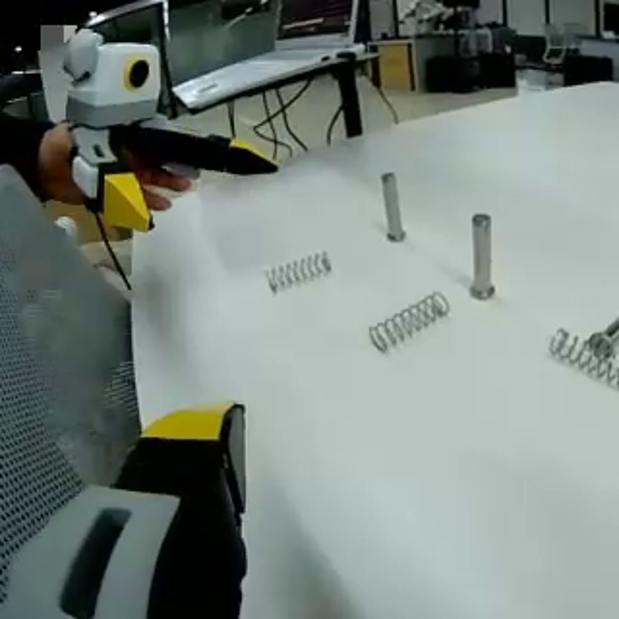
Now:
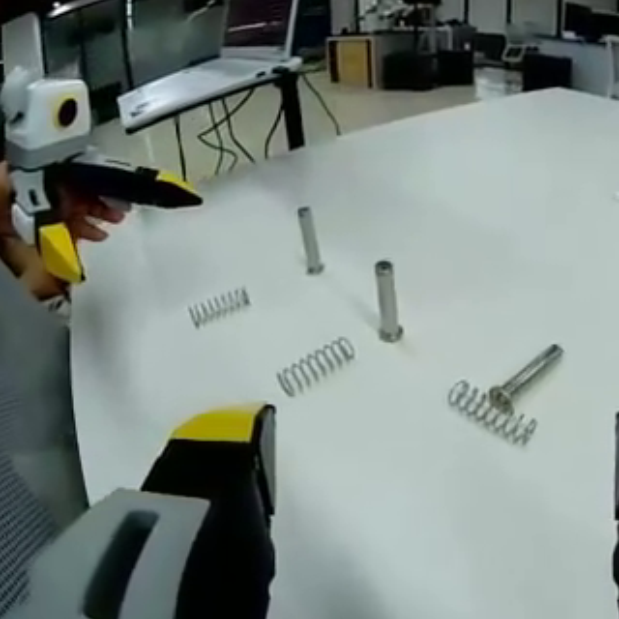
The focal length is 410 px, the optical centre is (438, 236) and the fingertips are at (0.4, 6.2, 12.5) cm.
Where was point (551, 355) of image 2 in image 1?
out of view
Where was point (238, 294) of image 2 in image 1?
[319, 259]
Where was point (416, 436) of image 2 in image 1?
[519, 384]
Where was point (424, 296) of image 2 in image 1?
[512, 257]
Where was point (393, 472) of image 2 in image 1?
[498, 421]
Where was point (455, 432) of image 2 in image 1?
[555, 379]
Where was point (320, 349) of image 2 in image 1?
[413, 304]
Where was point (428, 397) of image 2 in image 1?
[525, 348]
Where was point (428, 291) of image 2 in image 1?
[515, 252]
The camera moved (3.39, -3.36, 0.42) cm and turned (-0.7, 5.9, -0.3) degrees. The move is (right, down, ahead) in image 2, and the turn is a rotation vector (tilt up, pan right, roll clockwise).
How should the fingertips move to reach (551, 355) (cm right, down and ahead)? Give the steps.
In image 1: out of view, so can't triangulate
Depth by eye: about 25.2 cm
Right of the camera: about 7.4 cm
Down from the camera: about 7.8 cm
From the fingertips = (right, down, depth) - fingertips = (7.4, 7.8, 25.2) - (0.4, 6.2, 12.5) = (7.0, 1.6, 12.7) cm
Would the fingertips close on that exact spot? no
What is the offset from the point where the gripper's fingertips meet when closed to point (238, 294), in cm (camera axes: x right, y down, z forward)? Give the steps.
In image 1: (319, 259)
Lens distortion: too large to triangulate
Depth by eye: about 31.5 cm
Right of the camera: about -16.9 cm
Down from the camera: about 5.0 cm
From the fingertips = (right, down, depth) - fingertips = (-16.9, 5.0, 31.5) - (0.4, 6.2, 12.5) = (-17.3, -1.2, 19.0) cm
Would the fingertips close on that exact spot? no
